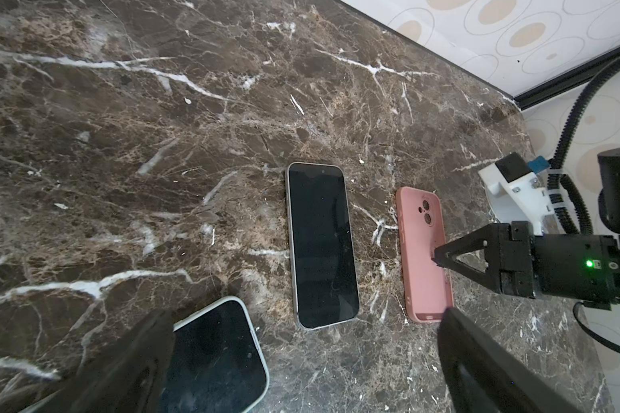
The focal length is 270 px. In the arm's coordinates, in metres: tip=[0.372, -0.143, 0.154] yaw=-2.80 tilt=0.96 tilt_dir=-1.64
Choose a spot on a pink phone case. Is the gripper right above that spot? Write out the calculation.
Pink phone case: pixel (425, 278)
Where the gripper would land: (211, 309)
Offset right in the picture ≈ 0.253 m
Offset up in the picture ≈ 0.024 m
Picture right, in the arm's axes = (cos(yaw), sin(yaw)) = (cos(-2.80), sin(-2.80)) = (-0.942, -0.335)
Picture up, in the arm's axes = (-sin(yaw), cos(yaw)) = (0.335, -0.942)
Move = offset right × picture right + offset up × picture up = 0.253 × (-0.942, -0.335) + 0.024 × (0.335, -0.942) = (-0.230, -0.107) m
Target = tip + move = (0.372, -0.143) + (-0.230, -0.107) = (0.142, -0.250) m
Distance to move = √((-0.230)² + (-0.107)²) = 0.254 m
Lined up (within 0.02 m)? 0.254 ≥ 0.02, so no
